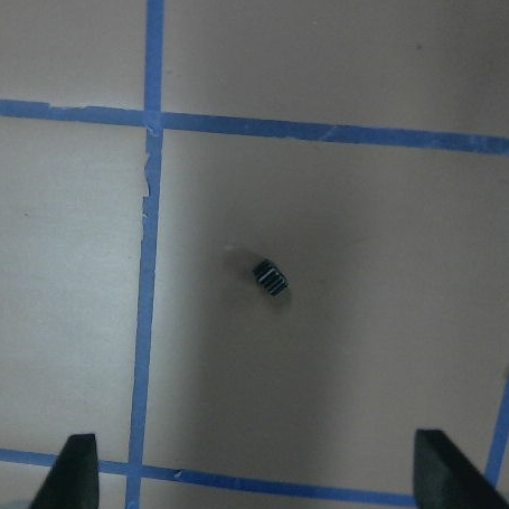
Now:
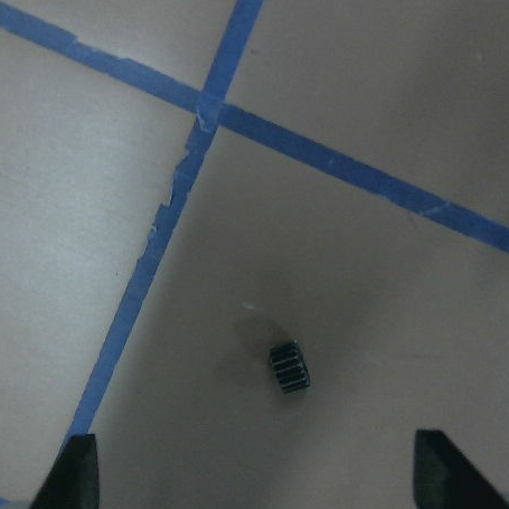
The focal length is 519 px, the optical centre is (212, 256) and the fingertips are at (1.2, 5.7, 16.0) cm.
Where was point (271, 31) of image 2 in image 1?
[175, 55]
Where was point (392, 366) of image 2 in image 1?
[343, 253]
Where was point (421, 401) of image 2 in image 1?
[374, 273]
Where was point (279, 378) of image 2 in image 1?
[267, 288]
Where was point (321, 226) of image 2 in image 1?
[256, 172]
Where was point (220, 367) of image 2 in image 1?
[224, 299]
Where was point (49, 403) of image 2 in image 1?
[113, 371]
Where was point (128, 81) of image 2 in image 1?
[93, 121]
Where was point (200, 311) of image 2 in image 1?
[196, 263]
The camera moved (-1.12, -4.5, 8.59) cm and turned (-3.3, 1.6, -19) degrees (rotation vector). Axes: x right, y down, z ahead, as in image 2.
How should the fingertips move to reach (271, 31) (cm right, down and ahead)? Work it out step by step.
Match in image 1: (175, 55)
Lens distortion: small
Without the rotation = (175, 55) rotated by (3.3, -1.6, 19) degrees = (234, 17)
Shift in x = 234 - 271 = -37 px
Pixels from centre = 234 - 212 = 22 px
Depth = (focal length × move right - pixels from centre × move ahead) / shift = (519 × (-1.12) - 22 × 8.59) / (-37) = (-581.28 - 188.98) / (-37) = -770.26 / (-37) = 20.8 cm
Right of the camera = (x - centre x) × depth / focal length = (271 - 212) × 20.8 / 519 = 2.4 cm
Down from the camera = (y - centre y) × depth / focal length = (31 - 256) × 20.8 / 519 = -9.0 cm
Offset = (right, down, depth) - fingertips = (2.4, -9.0, 20.8) - (1.2, 5.7, 16.0) = (1.2, -14.7, 4.8) cm
Would the fingertips close on that exact spot? no
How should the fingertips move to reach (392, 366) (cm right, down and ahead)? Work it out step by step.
Match in image 1: (343, 253)
Lens distortion: small
Without the rotation = (343, 253) rotated by (3.3, -1.6, 19) degrees = (327, 264)
Shift in y = 264 - 366 = -102 px
Pixels from centre = 264 - 256 = 8 px
Depth = (focal length × move down - pixels from centre × move ahead) / shift = (519 × (-4.5) - 8 × 8.59) / (-102) = (-2335.5 - 68.72) / (-102) = -2404.22 / (-102) = 23.6 cm
Right of the camera = (x - centre x) × depth / focal length = (392 - 212) × 23.6 / 519 = 8.2 cm
Down from the camera = (y - centre y) × depth / focal length = (366 - 256) × 23.6 / 519 = 5.0 cm
Offset = (right, down, depth) - fingertips = (8.2, 5.0, 23.6) - (1.2, 5.7, 16.0) = (7.0, -0.7, 7.6) cm
Would the fingertips close on that exact spot? no
